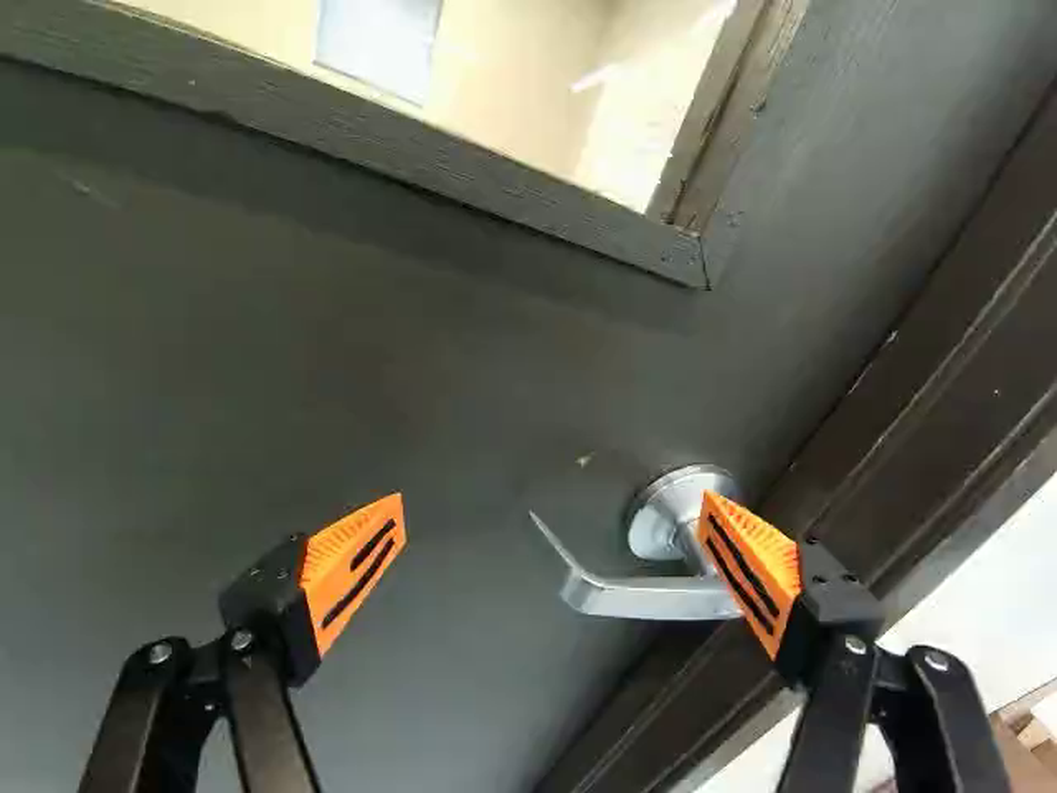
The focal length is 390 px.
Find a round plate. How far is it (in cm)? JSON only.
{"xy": [666, 504], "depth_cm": 25.8}
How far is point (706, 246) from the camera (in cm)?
17.4
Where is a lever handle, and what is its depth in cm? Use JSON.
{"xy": [633, 598], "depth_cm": 20.0}
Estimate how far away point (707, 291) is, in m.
0.197
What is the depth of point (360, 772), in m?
0.357
